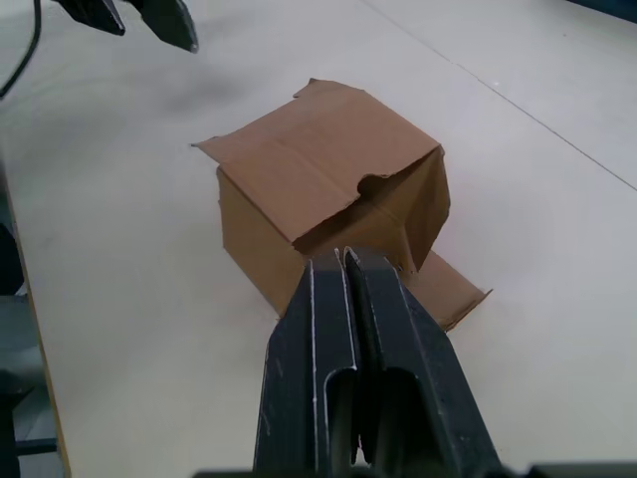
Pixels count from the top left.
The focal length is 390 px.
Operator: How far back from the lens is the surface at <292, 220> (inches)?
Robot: 6.9in
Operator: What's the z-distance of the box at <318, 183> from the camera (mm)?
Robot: 190mm
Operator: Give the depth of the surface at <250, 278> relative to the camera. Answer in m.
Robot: 0.232m
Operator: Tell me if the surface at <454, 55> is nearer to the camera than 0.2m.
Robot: no
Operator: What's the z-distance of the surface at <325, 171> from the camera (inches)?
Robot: 7.6in
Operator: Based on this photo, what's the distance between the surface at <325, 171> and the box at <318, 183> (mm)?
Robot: 9mm
